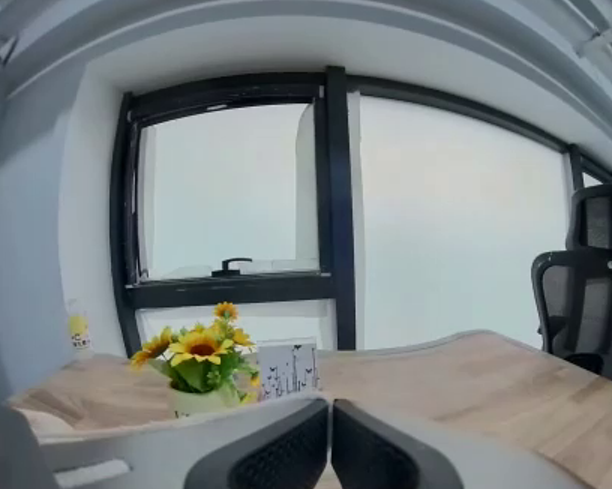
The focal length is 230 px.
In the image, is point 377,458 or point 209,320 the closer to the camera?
point 377,458

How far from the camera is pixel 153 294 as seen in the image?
0.819 meters

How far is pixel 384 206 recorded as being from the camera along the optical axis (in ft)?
2.907

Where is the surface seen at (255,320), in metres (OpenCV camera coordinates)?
(-0.206, 0.297, 0.863)

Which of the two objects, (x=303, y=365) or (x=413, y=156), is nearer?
(x=303, y=365)

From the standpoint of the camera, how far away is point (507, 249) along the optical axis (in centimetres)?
88.4

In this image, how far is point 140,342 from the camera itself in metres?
0.815

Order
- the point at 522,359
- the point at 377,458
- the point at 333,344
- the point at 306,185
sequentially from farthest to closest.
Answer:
the point at 306,185
the point at 333,344
the point at 522,359
the point at 377,458

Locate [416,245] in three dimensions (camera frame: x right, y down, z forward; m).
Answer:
(0.455, -0.008, 0.876)

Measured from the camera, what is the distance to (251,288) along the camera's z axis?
2.758ft

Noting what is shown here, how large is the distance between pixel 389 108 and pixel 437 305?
896 mm

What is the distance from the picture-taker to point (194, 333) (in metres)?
0.306

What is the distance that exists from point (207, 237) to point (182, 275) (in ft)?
0.631

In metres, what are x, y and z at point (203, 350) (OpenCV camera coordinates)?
(-0.151, 0.145, 0.289)

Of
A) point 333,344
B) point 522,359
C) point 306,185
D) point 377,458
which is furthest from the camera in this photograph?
point 306,185

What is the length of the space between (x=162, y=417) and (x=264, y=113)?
102.8cm

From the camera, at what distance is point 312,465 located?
71mm

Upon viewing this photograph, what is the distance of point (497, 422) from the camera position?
0.664 feet

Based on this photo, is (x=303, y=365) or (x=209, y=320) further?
(x=209, y=320)

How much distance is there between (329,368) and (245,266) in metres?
0.561

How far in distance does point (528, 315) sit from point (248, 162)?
5.291 feet

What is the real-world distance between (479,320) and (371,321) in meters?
0.568

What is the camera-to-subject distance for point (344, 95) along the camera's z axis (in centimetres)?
82.7
